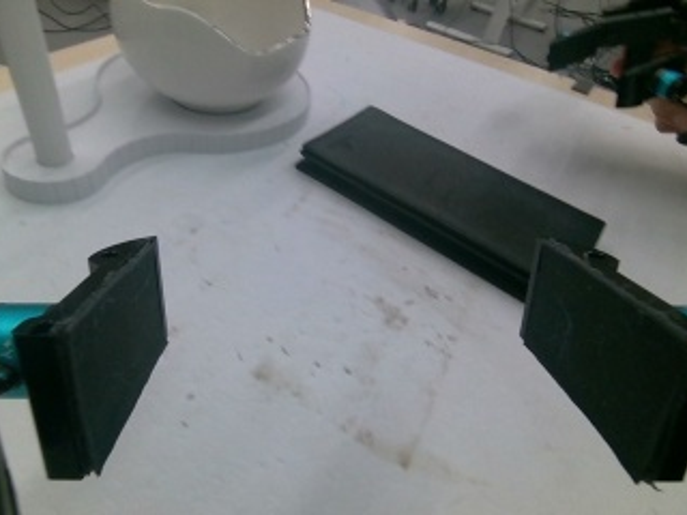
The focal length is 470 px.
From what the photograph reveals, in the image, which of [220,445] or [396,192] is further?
[396,192]

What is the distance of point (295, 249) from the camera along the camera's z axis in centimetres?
26.6

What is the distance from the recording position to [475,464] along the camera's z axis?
19.7 cm

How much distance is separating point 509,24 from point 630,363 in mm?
3206

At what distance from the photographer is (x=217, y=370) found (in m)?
0.20

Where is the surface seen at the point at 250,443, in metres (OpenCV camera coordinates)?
(-0.037, 0.074, 0.182)

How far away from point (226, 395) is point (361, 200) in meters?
0.16

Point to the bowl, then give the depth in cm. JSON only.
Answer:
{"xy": [213, 50], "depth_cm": 27.6}

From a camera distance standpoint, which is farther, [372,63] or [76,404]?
[372,63]

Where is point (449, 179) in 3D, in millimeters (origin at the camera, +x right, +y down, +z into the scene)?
(70, -52, 318)

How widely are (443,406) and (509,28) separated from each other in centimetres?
305.4

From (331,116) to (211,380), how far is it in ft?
0.86

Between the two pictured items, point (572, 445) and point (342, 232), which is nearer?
point (572, 445)

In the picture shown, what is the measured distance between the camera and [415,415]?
207 mm

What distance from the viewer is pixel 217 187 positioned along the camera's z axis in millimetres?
292

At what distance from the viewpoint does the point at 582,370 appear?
0.297 feet

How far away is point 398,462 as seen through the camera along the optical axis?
19.0 cm

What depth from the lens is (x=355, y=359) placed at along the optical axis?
22.1cm

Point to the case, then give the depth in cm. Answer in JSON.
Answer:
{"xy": [449, 198], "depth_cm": 30.2}
